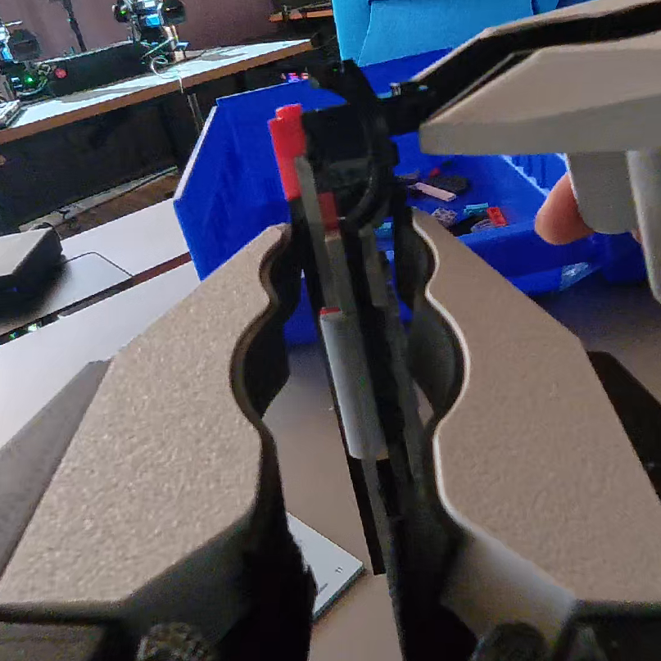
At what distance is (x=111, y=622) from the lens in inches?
2.56

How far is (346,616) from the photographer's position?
23.2cm

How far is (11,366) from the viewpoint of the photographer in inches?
17.22

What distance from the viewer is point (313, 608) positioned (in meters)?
0.235

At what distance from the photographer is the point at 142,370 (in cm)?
9.4

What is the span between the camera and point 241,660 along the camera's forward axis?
20.6 cm

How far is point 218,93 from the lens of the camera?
404.8 centimetres
